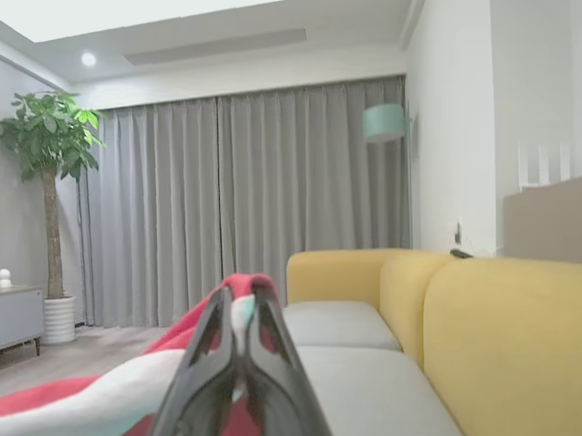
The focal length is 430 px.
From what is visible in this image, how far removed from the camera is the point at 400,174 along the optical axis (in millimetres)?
3663

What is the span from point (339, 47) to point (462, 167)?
197.8cm

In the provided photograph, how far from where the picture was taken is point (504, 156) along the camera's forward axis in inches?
67.47

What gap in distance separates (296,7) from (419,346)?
8.266ft

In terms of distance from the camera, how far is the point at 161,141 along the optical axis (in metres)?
3.86

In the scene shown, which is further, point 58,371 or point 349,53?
point 349,53

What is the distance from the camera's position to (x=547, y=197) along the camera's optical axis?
4.467 ft

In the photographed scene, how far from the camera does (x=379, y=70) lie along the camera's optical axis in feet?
12.07

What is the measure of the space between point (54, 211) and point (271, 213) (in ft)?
5.84

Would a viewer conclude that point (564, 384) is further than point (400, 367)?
No

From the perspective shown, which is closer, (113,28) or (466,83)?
(466,83)

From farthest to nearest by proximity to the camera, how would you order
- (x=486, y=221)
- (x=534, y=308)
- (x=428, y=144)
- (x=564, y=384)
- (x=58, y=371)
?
(x=428, y=144) → (x=58, y=371) → (x=486, y=221) → (x=534, y=308) → (x=564, y=384)

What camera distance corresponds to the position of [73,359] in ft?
8.58

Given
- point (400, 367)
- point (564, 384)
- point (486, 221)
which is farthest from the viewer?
point (486, 221)

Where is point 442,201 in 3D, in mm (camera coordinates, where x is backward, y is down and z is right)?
(-2532, -81, 833)

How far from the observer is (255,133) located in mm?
3795

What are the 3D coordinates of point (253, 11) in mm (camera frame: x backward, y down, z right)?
(-3155, -1432, -272)

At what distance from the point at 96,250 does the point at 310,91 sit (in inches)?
93.75

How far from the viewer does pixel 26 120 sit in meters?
2.95

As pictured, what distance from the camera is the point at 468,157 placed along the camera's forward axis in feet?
6.78

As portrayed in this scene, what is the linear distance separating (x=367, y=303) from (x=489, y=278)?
5.699 feet

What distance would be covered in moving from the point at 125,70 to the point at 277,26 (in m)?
1.43

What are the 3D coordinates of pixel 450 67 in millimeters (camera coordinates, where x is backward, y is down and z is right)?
(-2355, -746, 790)
